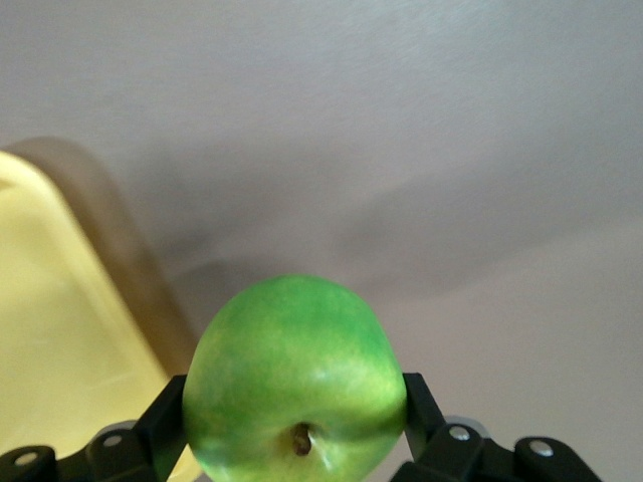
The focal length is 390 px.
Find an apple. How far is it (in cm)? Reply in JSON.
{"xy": [294, 377], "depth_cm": 11.4}
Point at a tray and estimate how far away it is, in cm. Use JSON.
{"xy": [49, 331], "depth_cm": 26.9}
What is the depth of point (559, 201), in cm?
25.3
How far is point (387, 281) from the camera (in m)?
0.268
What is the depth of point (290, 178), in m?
0.241
